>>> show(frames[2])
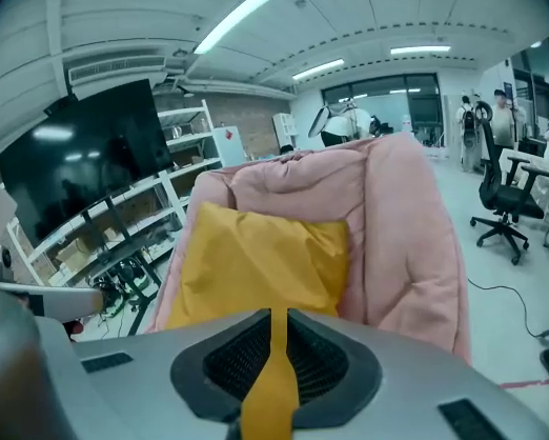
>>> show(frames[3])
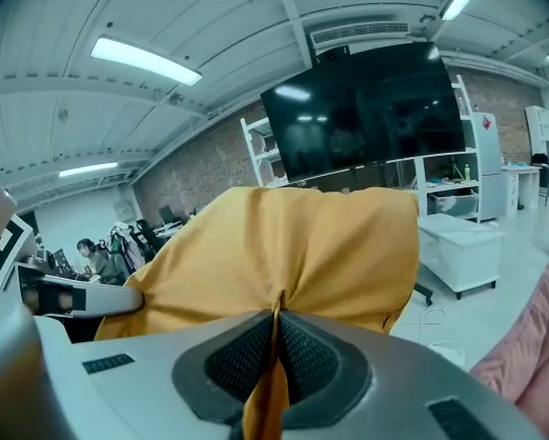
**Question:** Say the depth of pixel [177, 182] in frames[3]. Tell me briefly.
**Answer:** Looks like 3.27 m.

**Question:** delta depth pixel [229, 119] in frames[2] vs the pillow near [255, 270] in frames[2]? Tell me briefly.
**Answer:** Close to 2.95 m.

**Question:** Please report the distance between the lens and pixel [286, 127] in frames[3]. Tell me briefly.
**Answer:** I'd say 1.03 m.

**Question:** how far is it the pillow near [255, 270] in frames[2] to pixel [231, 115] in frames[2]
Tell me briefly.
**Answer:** Best guess: 3.97 m.

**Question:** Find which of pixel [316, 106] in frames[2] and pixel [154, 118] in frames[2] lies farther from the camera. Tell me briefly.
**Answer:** Pixel [316, 106] in frames[2] is more distant.

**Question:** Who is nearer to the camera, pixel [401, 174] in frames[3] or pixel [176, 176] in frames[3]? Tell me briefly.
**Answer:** Pixel [401, 174] in frames[3] is closest.

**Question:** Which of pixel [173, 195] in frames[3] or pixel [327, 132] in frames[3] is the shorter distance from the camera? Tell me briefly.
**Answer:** It's pixel [327, 132] in frames[3].

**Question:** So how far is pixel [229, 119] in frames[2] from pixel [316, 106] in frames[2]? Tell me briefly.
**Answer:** Somewhere around 2.70 m.

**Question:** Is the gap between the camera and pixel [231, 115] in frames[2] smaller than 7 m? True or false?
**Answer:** true

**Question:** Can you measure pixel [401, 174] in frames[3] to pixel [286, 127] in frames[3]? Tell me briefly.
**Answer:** ~2.03 m

